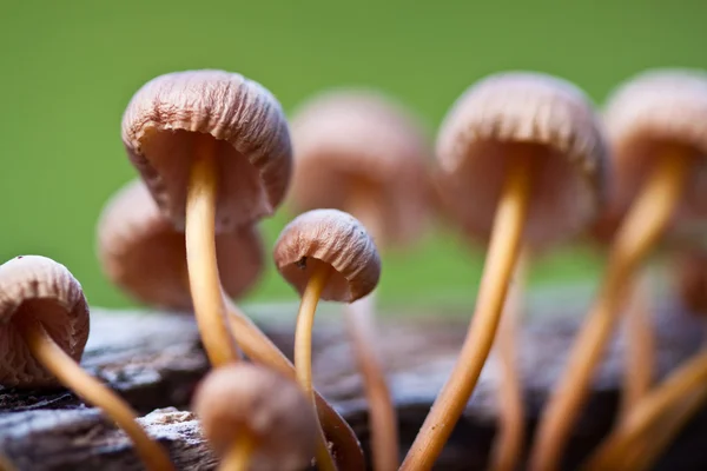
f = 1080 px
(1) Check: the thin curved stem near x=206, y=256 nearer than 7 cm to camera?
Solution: No
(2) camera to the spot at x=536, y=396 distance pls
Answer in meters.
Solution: 0.136 m
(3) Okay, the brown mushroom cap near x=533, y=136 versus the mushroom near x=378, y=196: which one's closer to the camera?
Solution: The brown mushroom cap
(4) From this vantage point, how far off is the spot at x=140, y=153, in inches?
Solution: 4.0 in
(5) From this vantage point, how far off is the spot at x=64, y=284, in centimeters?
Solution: 9.3 cm
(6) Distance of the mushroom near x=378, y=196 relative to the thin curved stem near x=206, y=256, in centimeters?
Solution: 5.9 cm
